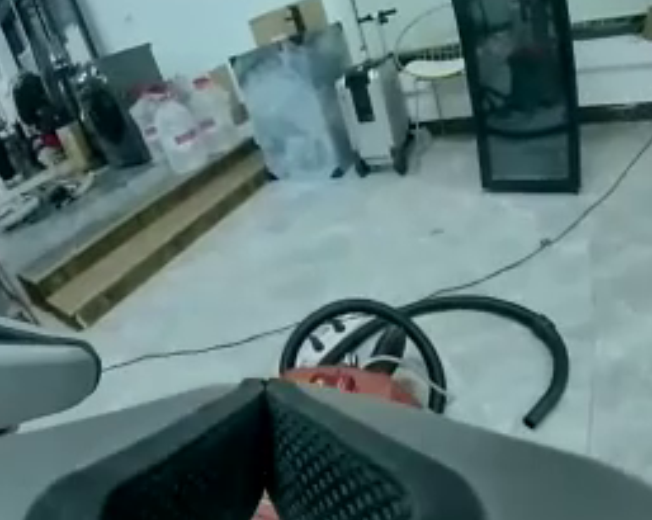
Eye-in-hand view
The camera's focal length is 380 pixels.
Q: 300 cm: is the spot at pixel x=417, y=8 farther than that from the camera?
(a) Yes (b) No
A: (b)
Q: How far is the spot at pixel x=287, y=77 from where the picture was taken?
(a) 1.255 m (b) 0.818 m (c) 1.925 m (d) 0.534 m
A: (c)
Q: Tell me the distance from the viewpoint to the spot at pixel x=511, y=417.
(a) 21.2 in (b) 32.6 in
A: (b)
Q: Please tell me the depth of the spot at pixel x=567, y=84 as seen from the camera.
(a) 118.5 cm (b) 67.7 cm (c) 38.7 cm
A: (a)
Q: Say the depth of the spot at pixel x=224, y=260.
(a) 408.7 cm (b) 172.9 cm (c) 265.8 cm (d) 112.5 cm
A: (b)
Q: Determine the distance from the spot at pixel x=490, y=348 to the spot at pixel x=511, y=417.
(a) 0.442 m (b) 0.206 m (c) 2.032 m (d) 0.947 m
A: (b)
